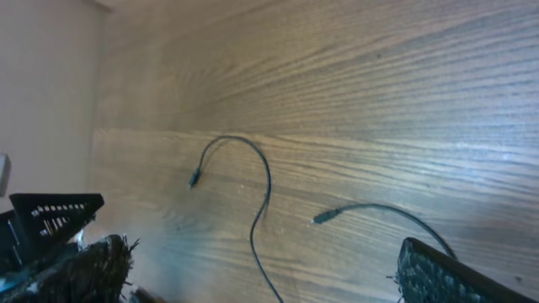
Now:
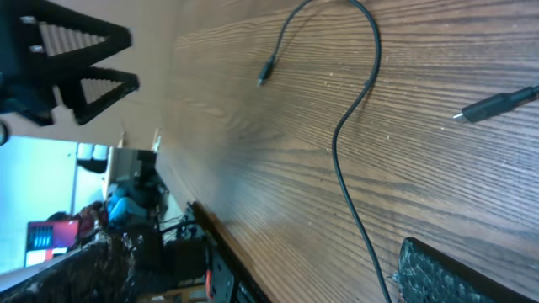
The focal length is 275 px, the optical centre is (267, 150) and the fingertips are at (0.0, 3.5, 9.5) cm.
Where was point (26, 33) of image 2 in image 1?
[35, 224]
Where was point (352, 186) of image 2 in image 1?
[267, 264]
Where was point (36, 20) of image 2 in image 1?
[38, 211]
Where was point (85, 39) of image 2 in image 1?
[70, 210]
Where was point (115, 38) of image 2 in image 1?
[92, 203]
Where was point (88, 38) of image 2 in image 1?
[72, 209]
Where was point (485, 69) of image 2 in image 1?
[320, 195]
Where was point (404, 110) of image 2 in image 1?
[288, 215]
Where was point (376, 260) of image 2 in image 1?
out of view
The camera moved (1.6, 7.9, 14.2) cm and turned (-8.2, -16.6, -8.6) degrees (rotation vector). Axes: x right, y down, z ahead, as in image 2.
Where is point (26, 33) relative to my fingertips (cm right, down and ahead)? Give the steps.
Match in image 1: (35, 224)
Lens distortion: small
Without the rotation = (35, 224) rotated by (8.2, 16.6, 8.6) degrees = (146, 151)
Disparity in x = 146 − 26 = 120 px
Pixels from centre = 146 − 267 = -121 px
Depth = (focal length × move right − pixels from centre × move ahead) ÷ disparity = (275 × 1.6 − (-121) × 14.2) ÷ 120 = (440 − (-1718.2)) ÷ 120 = 2158.2 ÷ 120 = 18.0 cm
Right of the camera ≈ -16.0 cm
Down from the camera ≈ -7.8 cm
From the fingertips = (right, down, depth) − fingertips = (-16.0, -7.8, 18.0) − (0.0, 3.5, 9.5) = (-16.0, -11.3, 8.5) cm
Would the fingertips close on that exact spot? no
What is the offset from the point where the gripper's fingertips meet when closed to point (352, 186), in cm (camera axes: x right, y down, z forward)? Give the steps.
Match in image 1: (267, 264)
Lens distortion: small
Without the rotation = (267, 264) rotated by (8.2, 16.6, 8.6) degrees = (333, 228)
Disparity in y = 228 − 186 = 42 px
Pixels from centre = 228 − 150 = 78 px
Depth = (focal length × move down − pixels from centre × move ahead) ÷ disparity = (275 × 7.9 − 78 × 14.2) ÷ 42 = (2172.5 − 1107.6) ÷ 42 = 1064.9 ÷ 42 = 25.4 cm
Right of the camera ≈ 8.0 cm
Down from the camera ≈ 3.4 cm
From the fingertips = (right, down, depth) − fingertips = (8.0, 3.4, 25.4) − (0.0, 3.5, 9.5) = (8.0, -0.1, 15.9) cm
Would the fingertips close on that exact spot? no
